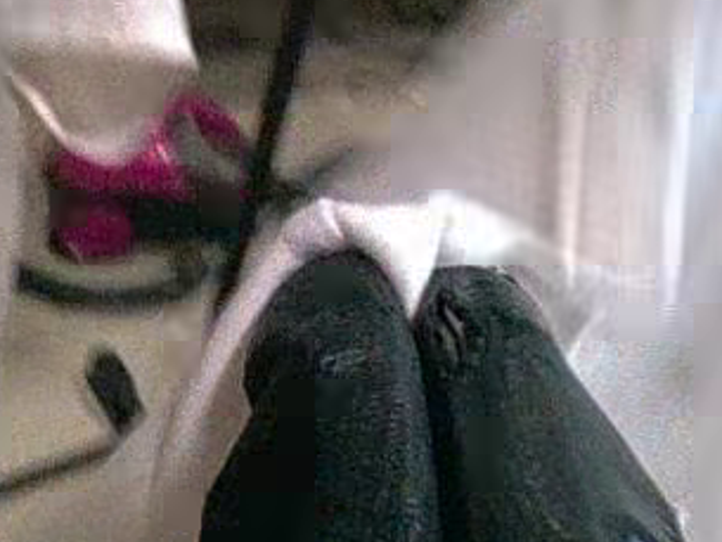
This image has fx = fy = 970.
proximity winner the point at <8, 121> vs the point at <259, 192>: the point at <8, 121>
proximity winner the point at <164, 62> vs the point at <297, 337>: the point at <297, 337>
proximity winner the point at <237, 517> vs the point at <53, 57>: the point at <237, 517>
